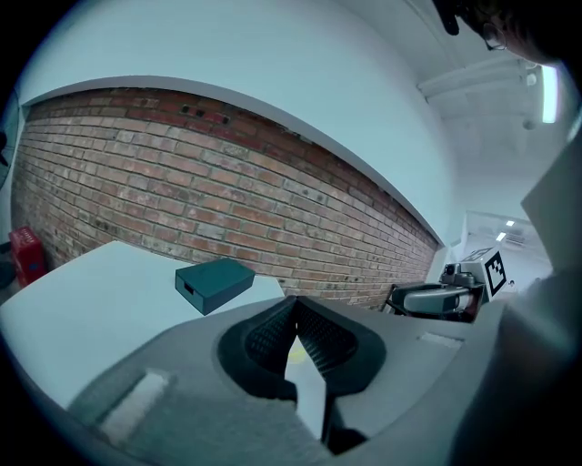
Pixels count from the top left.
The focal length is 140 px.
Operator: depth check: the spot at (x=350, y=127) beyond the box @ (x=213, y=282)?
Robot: Yes
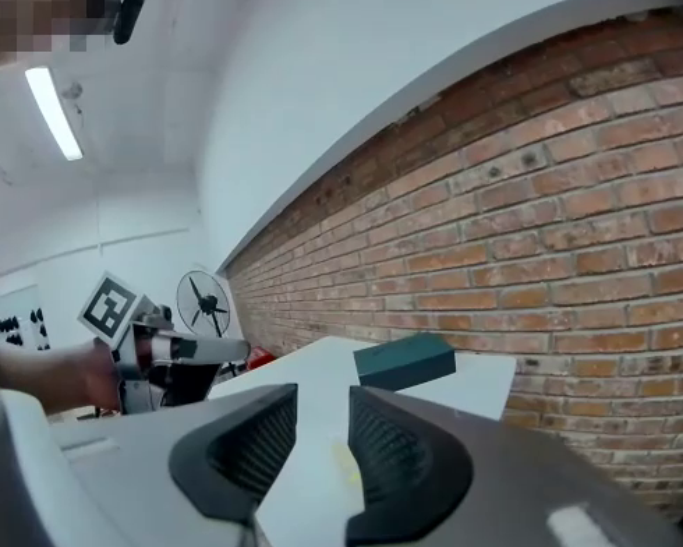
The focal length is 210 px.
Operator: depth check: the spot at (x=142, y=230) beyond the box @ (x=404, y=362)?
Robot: Yes
